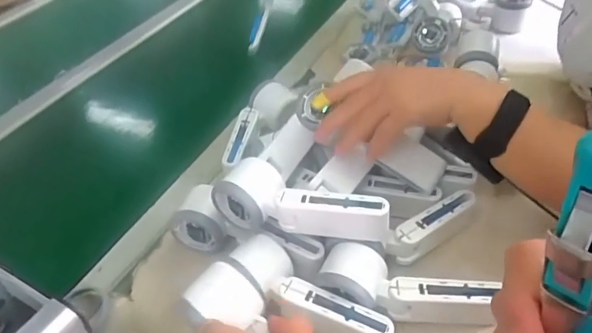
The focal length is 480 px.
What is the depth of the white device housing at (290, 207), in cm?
45.5
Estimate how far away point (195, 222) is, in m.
0.486
